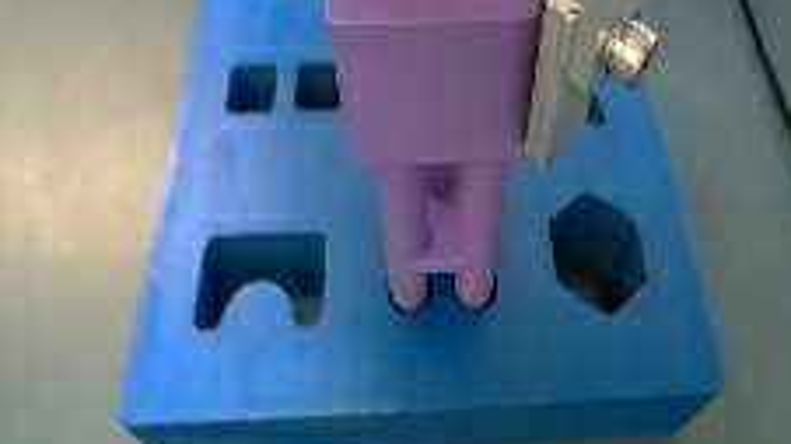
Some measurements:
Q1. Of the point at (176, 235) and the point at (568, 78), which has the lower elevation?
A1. the point at (176, 235)

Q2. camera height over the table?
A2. 251 mm

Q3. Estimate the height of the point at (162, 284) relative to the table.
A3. 49 mm

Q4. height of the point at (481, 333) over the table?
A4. 49 mm

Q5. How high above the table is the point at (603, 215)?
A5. 41 mm

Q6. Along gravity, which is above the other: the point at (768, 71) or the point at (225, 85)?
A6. the point at (225, 85)

